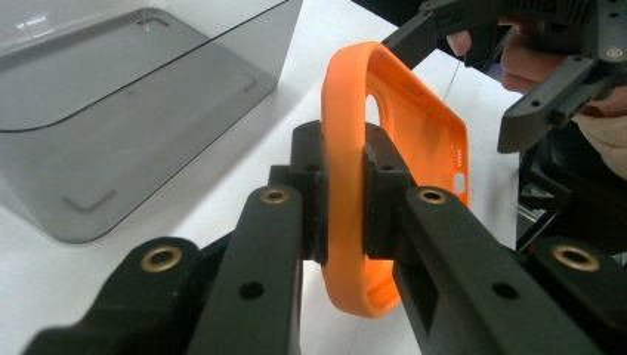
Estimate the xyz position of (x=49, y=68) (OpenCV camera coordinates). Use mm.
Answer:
(-206, -85, 248)

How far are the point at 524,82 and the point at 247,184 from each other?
0.203 meters

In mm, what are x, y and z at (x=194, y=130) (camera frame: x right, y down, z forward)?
(-80, -32, 216)

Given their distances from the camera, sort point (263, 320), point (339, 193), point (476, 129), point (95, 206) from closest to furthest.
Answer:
point (263, 320), point (339, 193), point (95, 206), point (476, 129)

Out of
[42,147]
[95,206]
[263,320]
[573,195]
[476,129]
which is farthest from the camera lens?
[476,129]

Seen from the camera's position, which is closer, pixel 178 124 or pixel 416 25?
pixel 416 25

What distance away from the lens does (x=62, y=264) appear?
0.176 metres

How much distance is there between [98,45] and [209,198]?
182mm

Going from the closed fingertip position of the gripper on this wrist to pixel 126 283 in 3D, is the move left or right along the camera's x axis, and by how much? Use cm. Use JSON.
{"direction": "left", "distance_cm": 3.1}

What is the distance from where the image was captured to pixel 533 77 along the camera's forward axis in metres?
0.201

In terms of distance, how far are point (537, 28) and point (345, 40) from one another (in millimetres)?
260

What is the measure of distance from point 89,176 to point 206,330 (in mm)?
147

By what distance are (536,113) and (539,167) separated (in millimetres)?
261

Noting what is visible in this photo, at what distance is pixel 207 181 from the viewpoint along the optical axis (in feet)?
0.767

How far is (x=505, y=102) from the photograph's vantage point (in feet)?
1.455

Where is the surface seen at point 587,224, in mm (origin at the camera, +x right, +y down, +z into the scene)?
(293, 50, 341)

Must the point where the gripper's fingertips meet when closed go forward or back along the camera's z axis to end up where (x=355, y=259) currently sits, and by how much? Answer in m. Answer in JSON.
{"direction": "back", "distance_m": 0.029}

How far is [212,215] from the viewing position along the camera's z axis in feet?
0.720

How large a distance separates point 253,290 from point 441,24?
0.634 feet

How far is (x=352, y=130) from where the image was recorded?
0.074 metres

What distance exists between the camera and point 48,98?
0.232m

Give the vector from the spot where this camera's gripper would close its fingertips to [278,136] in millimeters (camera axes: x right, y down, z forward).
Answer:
(-35, -31, 173)

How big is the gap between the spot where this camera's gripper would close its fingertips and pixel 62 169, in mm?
112

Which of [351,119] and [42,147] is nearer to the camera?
[351,119]

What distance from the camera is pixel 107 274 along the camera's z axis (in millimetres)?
180

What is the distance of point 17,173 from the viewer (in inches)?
4.90

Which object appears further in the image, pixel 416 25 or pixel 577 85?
pixel 416 25
